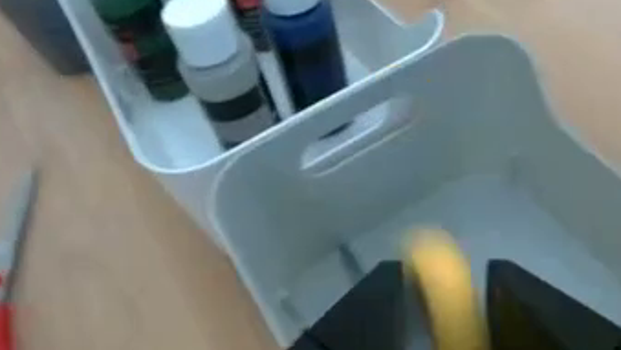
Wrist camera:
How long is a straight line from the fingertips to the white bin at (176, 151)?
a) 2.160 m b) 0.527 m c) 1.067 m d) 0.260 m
d)
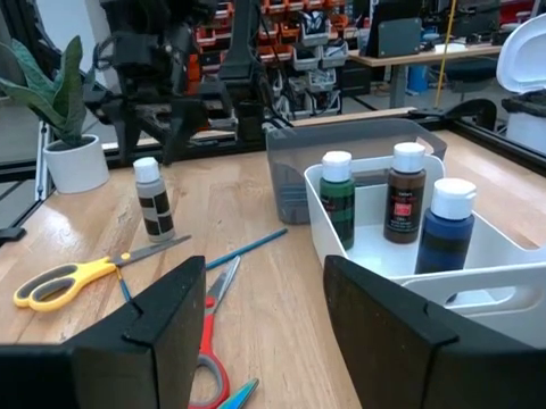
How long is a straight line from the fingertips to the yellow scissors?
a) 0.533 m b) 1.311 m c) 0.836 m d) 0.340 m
d)
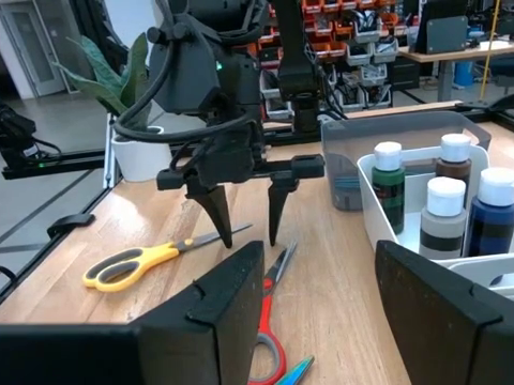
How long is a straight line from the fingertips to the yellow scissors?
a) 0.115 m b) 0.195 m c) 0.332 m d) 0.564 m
c)
